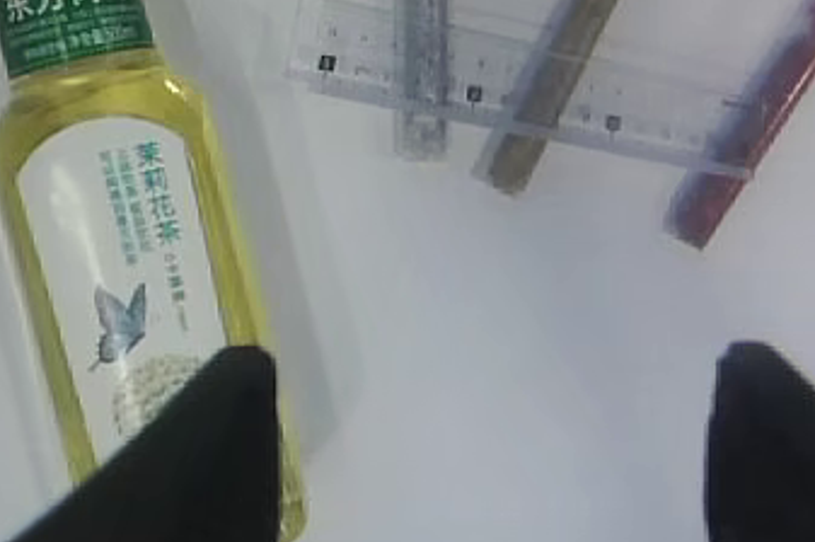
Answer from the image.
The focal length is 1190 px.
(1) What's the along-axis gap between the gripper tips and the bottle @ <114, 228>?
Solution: Around 18.6 cm.
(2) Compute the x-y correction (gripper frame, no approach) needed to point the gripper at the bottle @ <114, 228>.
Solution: 10.0 cm left, 7.1 cm down.
